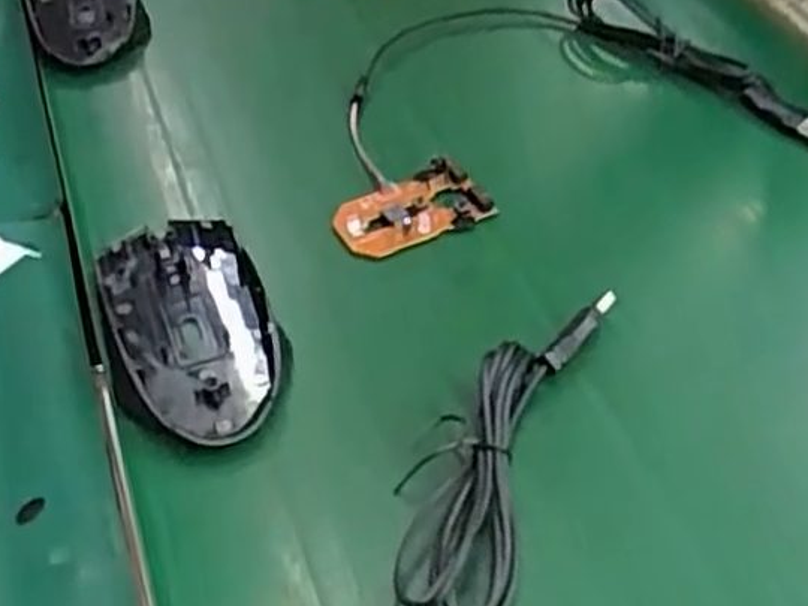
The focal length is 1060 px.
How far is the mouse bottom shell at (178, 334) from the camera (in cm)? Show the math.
Edge pixels: (196, 219), (196, 448)
Physical size ≈ 9.0 cm
Size in the image = 448 - 219 = 229 px
Distance from the camera = focal length · physical size / size in the image = 1060 · 9.0 / 229 = 41.7 cm
